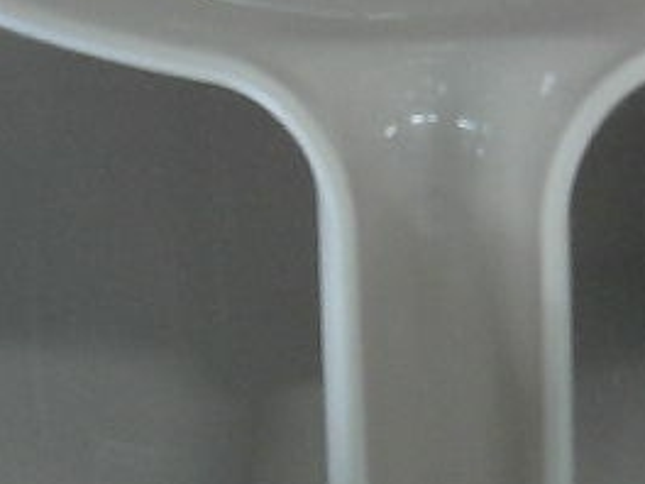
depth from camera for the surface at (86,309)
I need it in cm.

About 21.4 cm.

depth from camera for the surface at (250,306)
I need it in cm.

About 21.4 cm.

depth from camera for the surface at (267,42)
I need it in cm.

About 15.5 cm.

